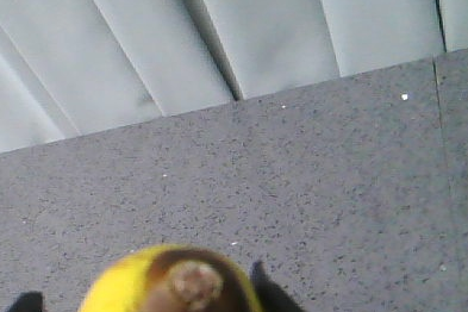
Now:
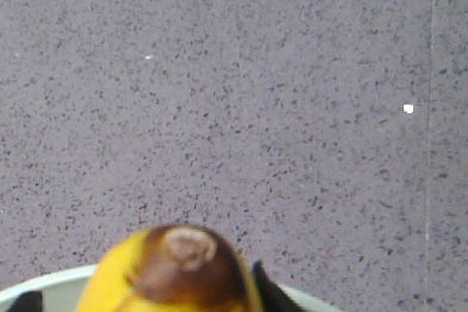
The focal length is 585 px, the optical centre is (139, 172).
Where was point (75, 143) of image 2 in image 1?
out of view
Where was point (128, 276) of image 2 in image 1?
moved
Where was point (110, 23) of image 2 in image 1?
[199, 218]
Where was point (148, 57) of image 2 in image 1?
[232, 243]
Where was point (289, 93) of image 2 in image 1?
[348, 263]
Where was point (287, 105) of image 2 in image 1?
[348, 273]
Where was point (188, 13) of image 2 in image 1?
[259, 205]
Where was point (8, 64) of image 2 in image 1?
hidden
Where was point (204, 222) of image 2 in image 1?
out of view
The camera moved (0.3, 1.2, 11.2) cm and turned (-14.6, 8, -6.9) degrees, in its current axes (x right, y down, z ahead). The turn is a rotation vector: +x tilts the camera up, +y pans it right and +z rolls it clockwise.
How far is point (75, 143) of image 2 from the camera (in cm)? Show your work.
Match in image 1: out of view, so can't triangulate
Depth by eye ≈ 33.4 cm
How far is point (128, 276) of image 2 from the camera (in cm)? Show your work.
Match in image 1: it moved, so can't triangulate
Depth by eye ≈ 8.3 cm
